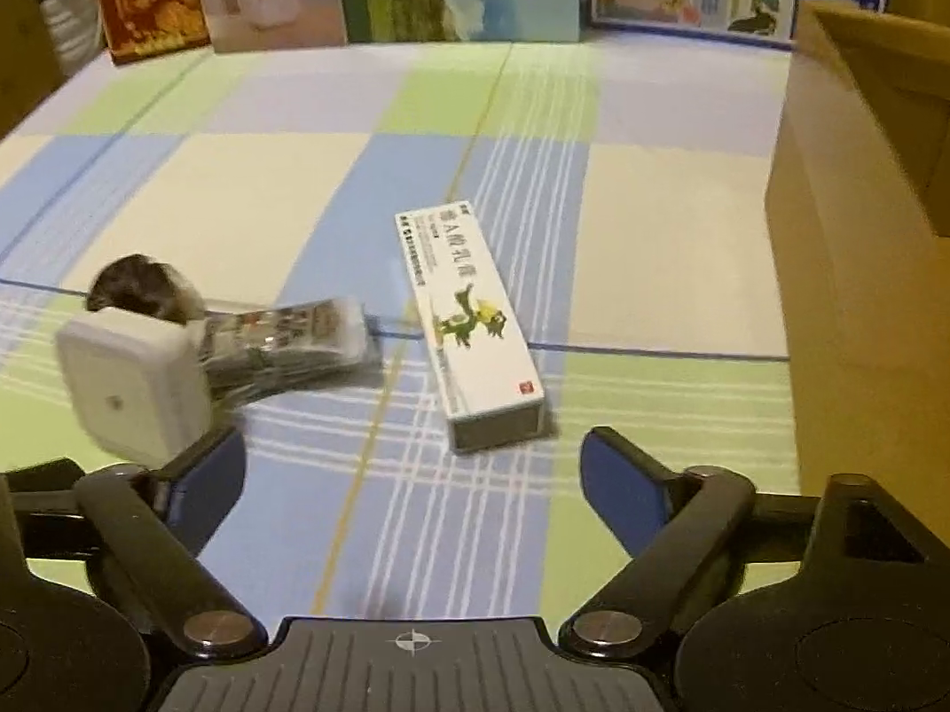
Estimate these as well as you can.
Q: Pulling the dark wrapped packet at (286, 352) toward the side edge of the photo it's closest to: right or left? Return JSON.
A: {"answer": "left"}
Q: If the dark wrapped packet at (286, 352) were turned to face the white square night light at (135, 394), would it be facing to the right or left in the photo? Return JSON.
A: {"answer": "left"}
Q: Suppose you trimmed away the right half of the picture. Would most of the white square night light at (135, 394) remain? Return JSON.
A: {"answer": "yes"}
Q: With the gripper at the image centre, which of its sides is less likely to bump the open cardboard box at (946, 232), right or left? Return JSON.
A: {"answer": "left"}
